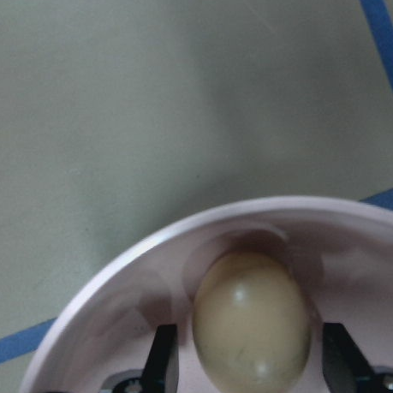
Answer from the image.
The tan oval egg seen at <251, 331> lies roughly 2.5 centimeters from the fingertips.
